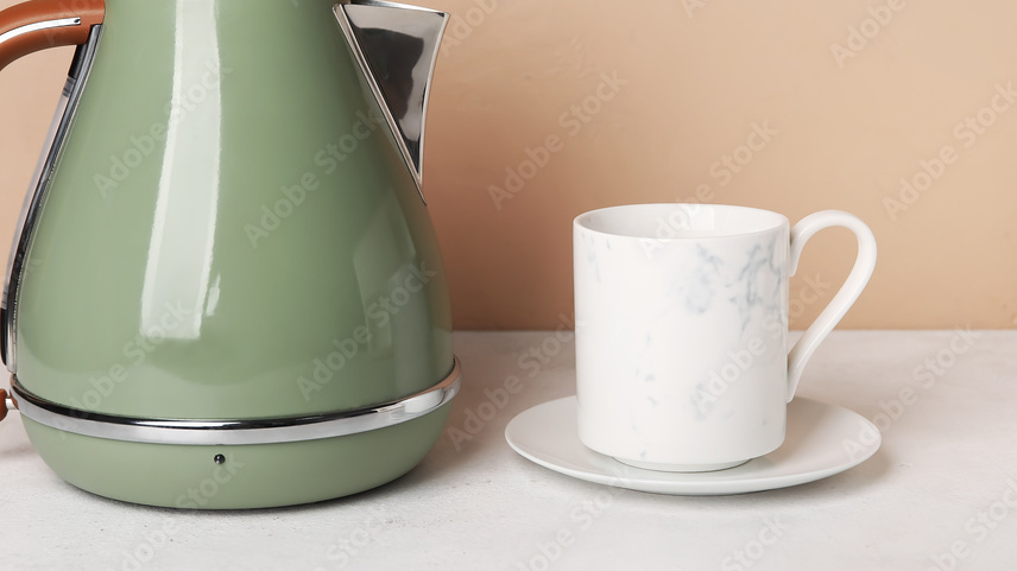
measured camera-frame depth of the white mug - 27 in.
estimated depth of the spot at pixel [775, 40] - 37 in.
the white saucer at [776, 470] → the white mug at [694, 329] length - 3 in.
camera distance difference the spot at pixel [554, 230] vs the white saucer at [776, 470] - 10 in.
